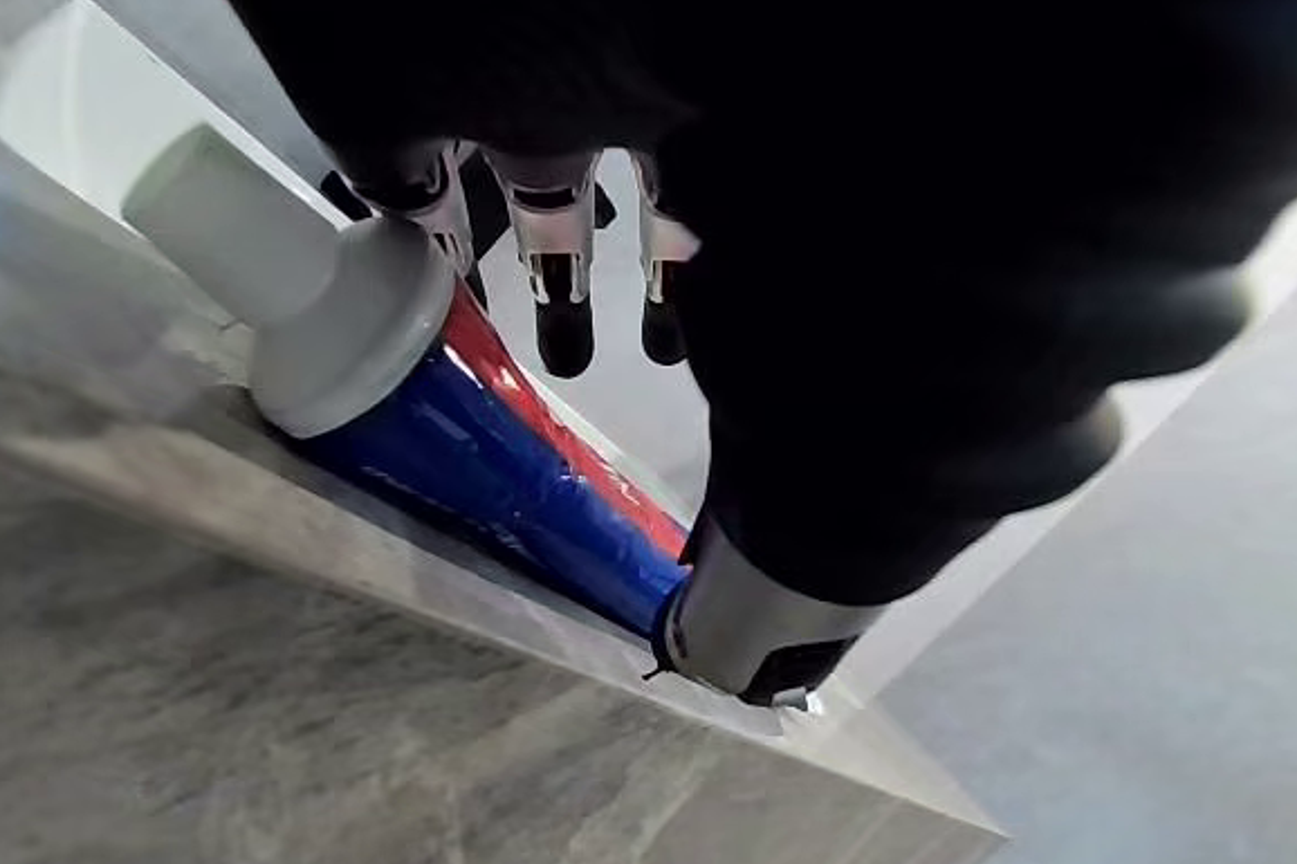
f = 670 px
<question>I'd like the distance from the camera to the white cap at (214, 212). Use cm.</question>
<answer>About 9 cm.</answer>
